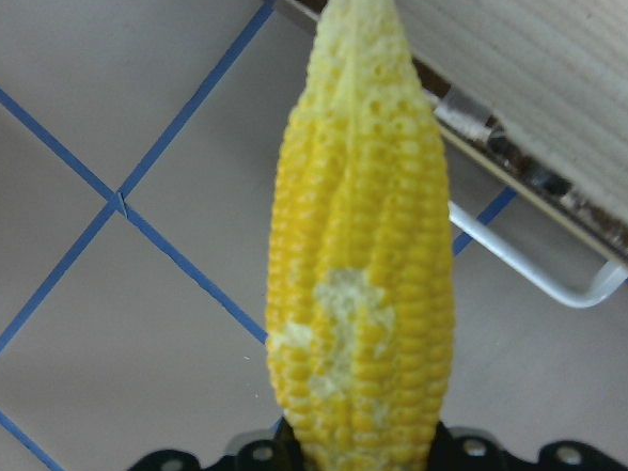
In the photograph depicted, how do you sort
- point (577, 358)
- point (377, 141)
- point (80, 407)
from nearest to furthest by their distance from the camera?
1. point (377, 141)
2. point (577, 358)
3. point (80, 407)

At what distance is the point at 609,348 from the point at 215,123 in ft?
1.256

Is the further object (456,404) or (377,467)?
(456,404)

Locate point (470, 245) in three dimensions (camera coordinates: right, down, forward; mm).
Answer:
(131, 8, 414)

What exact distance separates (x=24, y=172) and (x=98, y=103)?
0.098m

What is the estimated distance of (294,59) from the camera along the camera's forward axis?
0.411 m

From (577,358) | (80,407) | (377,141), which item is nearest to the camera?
(377,141)

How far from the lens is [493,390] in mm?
428

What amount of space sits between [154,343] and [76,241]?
4.66 inches

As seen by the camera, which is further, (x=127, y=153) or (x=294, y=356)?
(x=127, y=153)

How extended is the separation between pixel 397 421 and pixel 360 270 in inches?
1.43

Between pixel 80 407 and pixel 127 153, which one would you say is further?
pixel 80 407

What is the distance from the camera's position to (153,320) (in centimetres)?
46.0

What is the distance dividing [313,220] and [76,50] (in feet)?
1.356

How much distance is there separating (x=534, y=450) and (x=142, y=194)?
0.412 metres

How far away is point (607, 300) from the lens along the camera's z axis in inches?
15.94

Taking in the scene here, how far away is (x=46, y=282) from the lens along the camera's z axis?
0.467m

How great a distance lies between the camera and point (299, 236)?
0.371 feet

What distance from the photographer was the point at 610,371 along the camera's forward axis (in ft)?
1.352

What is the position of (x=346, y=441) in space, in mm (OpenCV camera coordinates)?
(7, 47, 114)

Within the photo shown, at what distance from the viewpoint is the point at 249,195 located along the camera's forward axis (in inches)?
17.07

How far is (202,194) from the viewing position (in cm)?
43.9

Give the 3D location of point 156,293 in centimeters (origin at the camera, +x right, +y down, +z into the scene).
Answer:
(-14.5, 5.3, 45.7)
